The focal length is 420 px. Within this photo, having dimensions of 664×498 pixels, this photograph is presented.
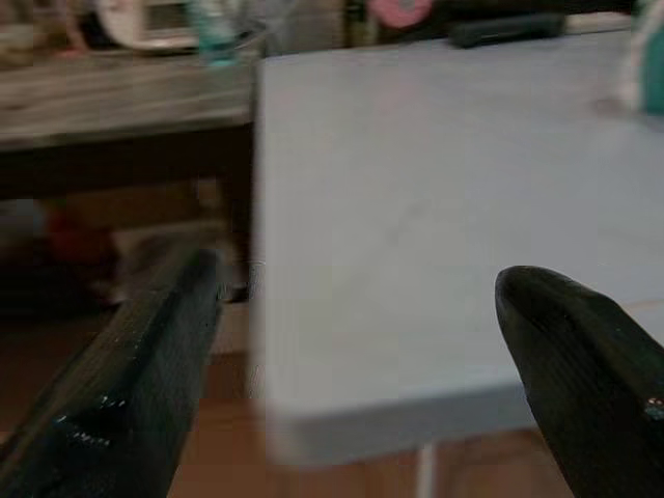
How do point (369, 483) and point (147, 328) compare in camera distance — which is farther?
point (369, 483)

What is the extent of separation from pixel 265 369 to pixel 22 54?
999 mm

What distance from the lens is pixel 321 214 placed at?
0.296 m

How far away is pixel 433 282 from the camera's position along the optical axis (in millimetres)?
228

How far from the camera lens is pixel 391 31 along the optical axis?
82.0cm

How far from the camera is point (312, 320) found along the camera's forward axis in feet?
0.682

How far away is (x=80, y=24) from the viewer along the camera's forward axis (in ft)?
2.969

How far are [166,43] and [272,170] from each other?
0.625 meters

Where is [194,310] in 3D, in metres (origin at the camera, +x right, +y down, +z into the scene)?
(-0.028, 0.012, 0.080)

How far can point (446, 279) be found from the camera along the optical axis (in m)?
0.230

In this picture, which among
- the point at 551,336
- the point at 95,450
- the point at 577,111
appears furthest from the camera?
the point at 577,111

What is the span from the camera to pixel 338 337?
0.642 feet

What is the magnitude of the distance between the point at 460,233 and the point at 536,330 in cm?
18.8

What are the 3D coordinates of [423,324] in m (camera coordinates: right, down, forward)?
(0.041, 0.036, 0.201)

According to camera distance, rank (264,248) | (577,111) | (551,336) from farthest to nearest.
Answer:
(577,111), (264,248), (551,336)

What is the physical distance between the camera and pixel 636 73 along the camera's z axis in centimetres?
40.4

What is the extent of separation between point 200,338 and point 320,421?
0.105 metres

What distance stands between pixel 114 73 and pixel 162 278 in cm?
86.6

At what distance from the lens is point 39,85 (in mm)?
761

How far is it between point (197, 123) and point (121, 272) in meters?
0.623

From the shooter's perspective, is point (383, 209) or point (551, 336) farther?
point (383, 209)

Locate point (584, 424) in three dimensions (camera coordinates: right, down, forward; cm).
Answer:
(4.0, 2.9, 6.9)

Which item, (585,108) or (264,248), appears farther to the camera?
(585,108)
